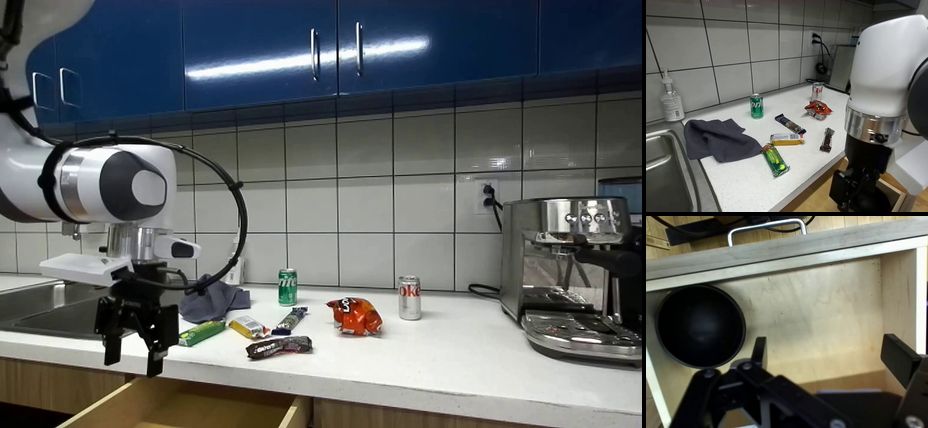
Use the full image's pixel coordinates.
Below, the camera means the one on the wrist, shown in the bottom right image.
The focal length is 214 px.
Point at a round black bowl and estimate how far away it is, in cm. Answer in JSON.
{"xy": [701, 325], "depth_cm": 34.2}
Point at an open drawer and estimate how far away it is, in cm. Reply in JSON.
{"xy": [823, 319], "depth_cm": 36.1}
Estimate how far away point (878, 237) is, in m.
0.229
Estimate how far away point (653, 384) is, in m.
0.281
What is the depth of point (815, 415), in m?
0.072
